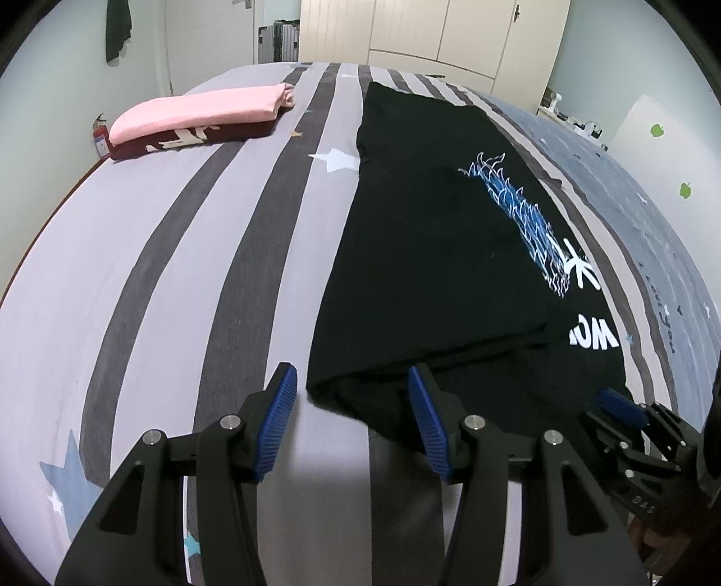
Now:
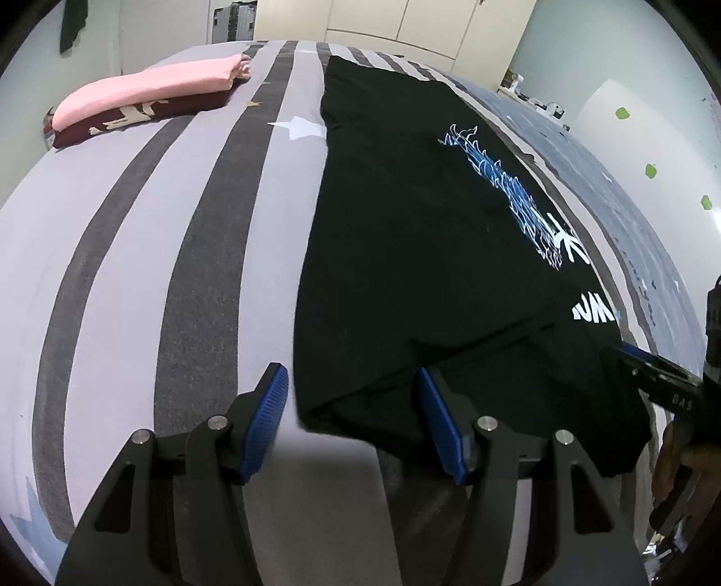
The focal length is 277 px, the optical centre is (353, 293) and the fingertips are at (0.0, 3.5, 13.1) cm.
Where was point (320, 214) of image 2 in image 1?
[343, 242]
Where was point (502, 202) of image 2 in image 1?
[514, 229]
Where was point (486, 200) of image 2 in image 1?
[498, 228]
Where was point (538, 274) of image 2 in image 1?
[534, 299]
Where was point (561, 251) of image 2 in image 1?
[570, 277]
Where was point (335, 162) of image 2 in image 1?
[363, 194]
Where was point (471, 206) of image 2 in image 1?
[482, 234]
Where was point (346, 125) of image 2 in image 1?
[377, 159]
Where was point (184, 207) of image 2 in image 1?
[234, 229]
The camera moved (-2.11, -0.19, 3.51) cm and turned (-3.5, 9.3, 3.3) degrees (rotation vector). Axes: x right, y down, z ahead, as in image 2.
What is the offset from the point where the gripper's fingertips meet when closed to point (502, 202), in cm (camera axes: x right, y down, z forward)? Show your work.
Match in image 1: (514, 229)
Lens distortion: large, but it has little effect on this depth
With the camera's turn undone = (514, 229) rotated by (3.5, -9.3, -3.3) degrees = (457, 209)
Disparity in x = 457 - 502 = -45 px
Pixels from centre = 457 - 353 = 104 px
Depth = (focal length × move right - pixels from centre × move ahead) / disparity = (277 × (-2.11) - 104 × 3.51) / (-45) = (-584.47 - 365.04) / (-45) = -949.51 / (-45) = 21.1 cm
Right of the camera ≈ 13.3 cm
Down from the camera ≈ -8.1 cm
From the fingertips = (right, down, depth) - fingertips = (13.3, -8.1, 21.1) - (0.0, 3.5, 13.1) = (13.3, -11.6, 8.0) cm
Between the fingers? no
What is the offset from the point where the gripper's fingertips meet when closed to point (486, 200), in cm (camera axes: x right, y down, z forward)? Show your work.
Match in image 1: (498, 228)
Lens distortion: large, but it has little effect on this depth
With the camera's turn undone = (498, 228) rotated by (3.5, -9.3, -3.3) degrees = (442, 208)
Disparity in x = 442 - 486 = -44 px
Pixels from centre = 442 - 353 = 89 px
Depth = (focal length × move right - pixels from centre × move ahead) / disparity = (277 × (-2.11) - 89 × 3.51) / (-44) = (-584.47 - 312.39) / (-44) = -896.86 / (-44) = 20.4 cm
Right of the camera ≈ 11.2 cm
Down from the camera ≈ -7.8 cm
From the fingertips = (right, down, depth) - fingertips = (11.2, -7.8, 20.4) - (0.0, 3.5, 13.1) = (11.2, -11.3, 7.3) cm
Between the fingers? no
